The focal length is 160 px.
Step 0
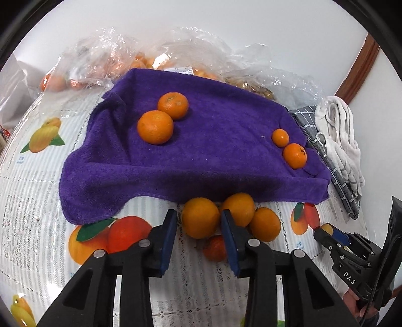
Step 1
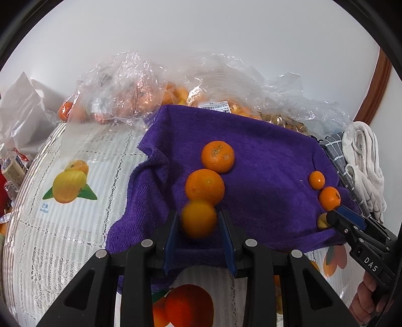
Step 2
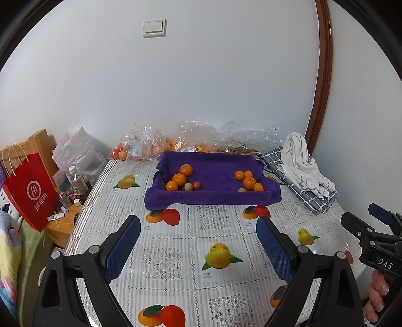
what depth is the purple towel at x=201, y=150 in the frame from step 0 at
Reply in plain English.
Approximately 0.181 metres.
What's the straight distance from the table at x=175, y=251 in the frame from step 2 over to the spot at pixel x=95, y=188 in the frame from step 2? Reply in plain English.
About 0.327 metres.
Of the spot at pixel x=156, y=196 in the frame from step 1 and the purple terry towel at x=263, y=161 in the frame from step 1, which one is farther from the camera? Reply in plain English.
That's the purple terry towel at x=263, y=161 in the frame from step 1.
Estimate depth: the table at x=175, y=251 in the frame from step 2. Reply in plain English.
It's roughly 0.291 metres from the lens.
